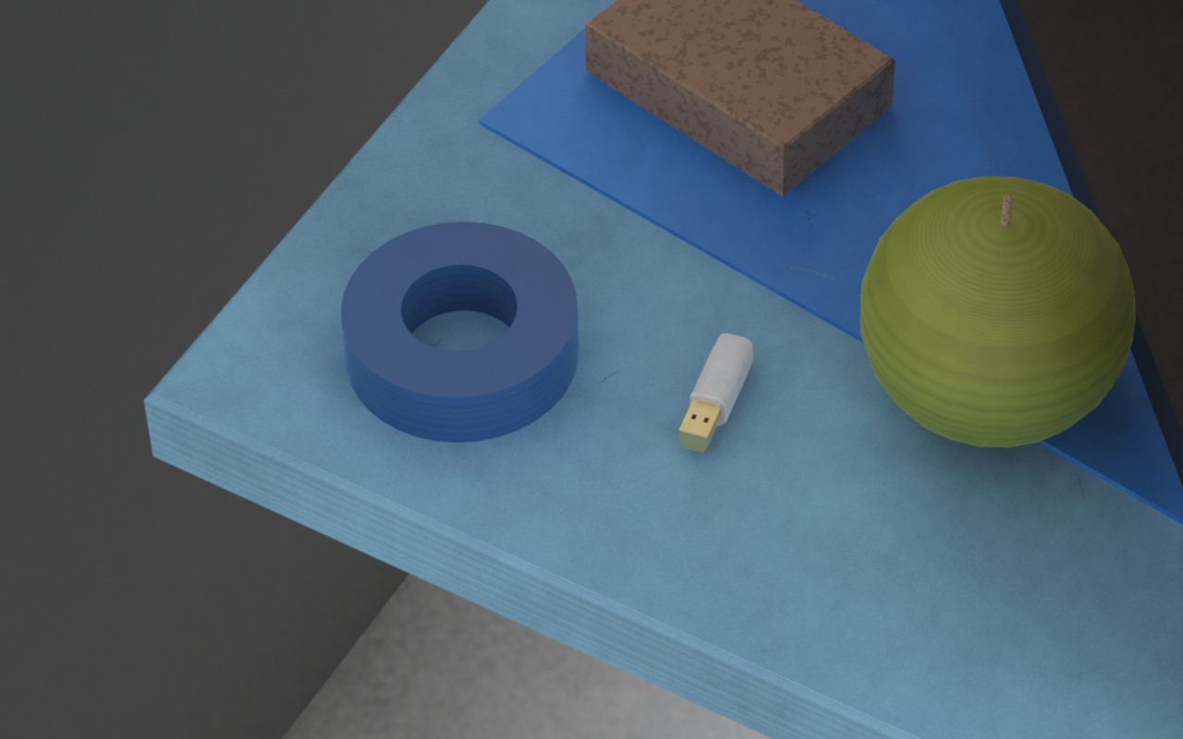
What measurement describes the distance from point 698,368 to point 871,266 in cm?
6.7

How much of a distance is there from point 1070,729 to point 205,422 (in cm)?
25.2

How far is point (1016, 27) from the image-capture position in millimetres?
1098

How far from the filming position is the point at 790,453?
3.284ft

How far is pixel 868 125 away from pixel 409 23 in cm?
82.0

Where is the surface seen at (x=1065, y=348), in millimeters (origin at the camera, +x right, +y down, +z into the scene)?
(122, -5, 954)

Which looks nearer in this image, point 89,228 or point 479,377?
point 479,377

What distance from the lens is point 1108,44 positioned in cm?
107.9

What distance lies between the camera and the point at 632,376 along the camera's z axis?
1020 mm

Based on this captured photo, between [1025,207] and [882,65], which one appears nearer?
[1025,207]

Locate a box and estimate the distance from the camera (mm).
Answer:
(744, 78), 1064 mm

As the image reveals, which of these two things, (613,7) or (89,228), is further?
(89,228)

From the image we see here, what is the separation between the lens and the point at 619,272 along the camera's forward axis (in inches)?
41.17

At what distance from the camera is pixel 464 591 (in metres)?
1.001

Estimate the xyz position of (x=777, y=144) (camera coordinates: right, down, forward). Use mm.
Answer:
(53, -64, 1048)

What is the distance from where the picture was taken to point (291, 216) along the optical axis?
6.023 feet

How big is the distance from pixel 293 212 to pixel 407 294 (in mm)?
826

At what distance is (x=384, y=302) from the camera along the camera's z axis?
3.327 ft
